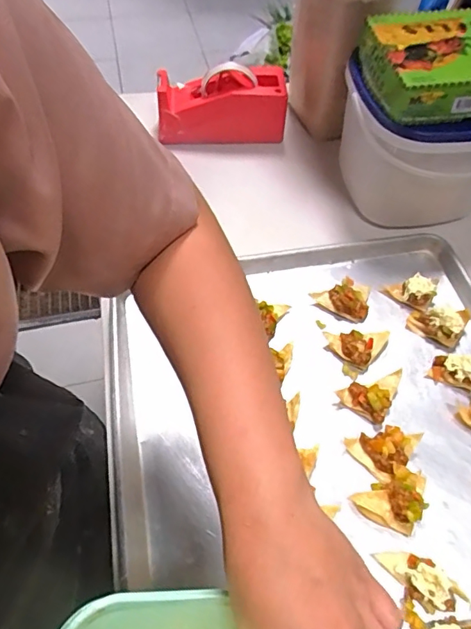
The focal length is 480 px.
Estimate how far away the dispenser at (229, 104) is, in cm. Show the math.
Edges: (157, 105), (287, 103)
Actual size ≈ 20.6 cm
Apparent size = sqrt((287 - 157)^2 + (105 - 103)^2) = 130 px
Distance = focal length * actual size / apparent size = 480 * 20.6 / 130 = 76.1 cm
